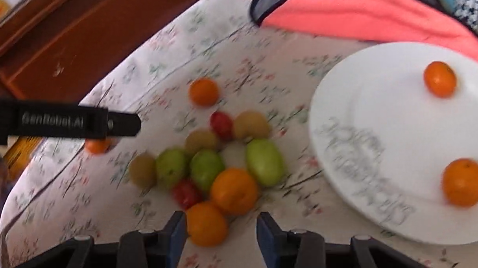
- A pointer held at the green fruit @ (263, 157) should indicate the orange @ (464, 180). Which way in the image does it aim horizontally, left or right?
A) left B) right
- B)
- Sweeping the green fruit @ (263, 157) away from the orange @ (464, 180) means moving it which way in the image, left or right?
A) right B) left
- B)
